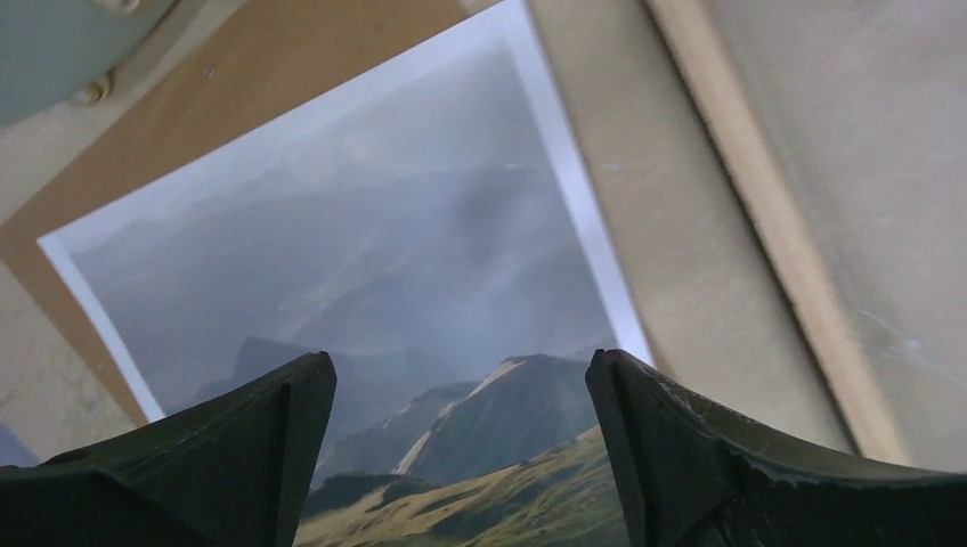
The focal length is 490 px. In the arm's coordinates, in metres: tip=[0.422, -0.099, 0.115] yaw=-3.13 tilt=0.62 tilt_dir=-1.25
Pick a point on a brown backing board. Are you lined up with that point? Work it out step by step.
Brown backing board: at (290, 46)
Where the gripper would land if it went straight down: (515, 284)
Offset right in the picture ≈ -0.106 m
Offset up in the picture ≈ 0.110 m
Picture right, in the arm's axes = (cos(yaw), sin(yaw)) = (cos(-3.13), sin(-3.13)) = (-1.000, -0.012)
Picture up, in the arm's axes = (-sin(yaw), cos(yaw)) = (0.012, -1.000)
Move = offset right × picture right + offset up × picture up = -0.106 × (-1.000, -0.012) + 0.110 × (0.012, -1.000) = (0.107, -0.109) m
Goal = tip + move = (0.422, -0.099) + (0.107, -0.109) = (0.529, -0.208) m
Distance to move = √(0.107² + (-0.109)²) = 0.153 m
Lined up (within 0.02 m)? 0.153 ≥ 0.02, so no
